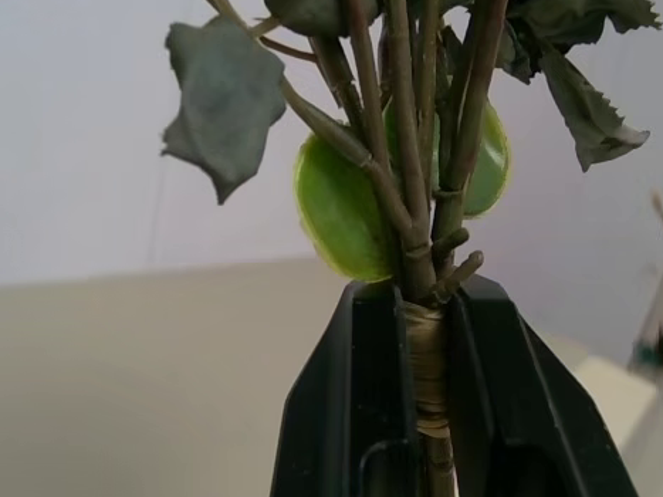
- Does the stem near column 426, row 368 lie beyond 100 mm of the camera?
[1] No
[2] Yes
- [1] No
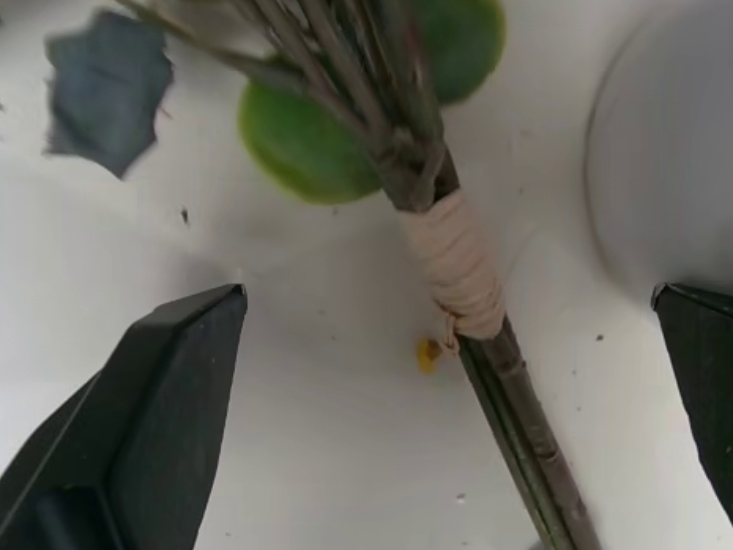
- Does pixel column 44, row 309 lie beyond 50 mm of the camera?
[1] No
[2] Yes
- [2] Yes
